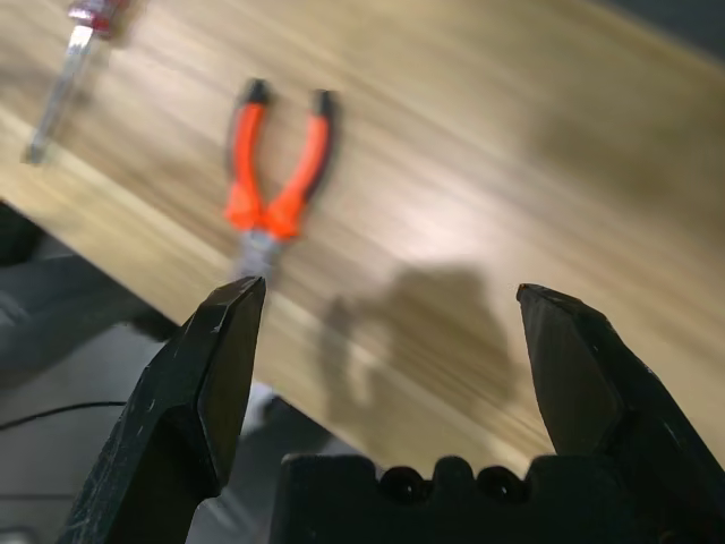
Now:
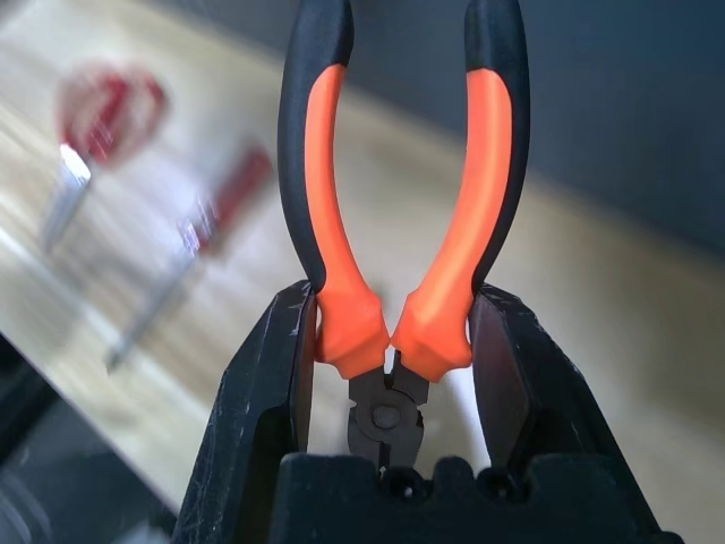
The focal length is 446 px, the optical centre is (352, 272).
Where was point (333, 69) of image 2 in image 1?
moved
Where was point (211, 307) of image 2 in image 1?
[121, 94]
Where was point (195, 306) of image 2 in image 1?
[104, 95]
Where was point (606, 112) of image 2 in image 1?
out of view
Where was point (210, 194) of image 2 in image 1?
out of view
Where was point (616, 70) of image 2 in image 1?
out of view
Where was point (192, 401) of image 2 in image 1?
[117, 188]
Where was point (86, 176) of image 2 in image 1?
out of view
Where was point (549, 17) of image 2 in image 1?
out of view
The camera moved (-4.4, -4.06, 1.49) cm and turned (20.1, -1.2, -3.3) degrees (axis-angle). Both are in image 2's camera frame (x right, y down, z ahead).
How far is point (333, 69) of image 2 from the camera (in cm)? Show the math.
Same point in image 1: it moved, so can't triangulate
Depth by eye: about 9.9 cm
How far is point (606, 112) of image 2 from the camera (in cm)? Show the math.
Same point in image 1: out of view, so can't triangulate
Depth by eye: about 21.3 cm
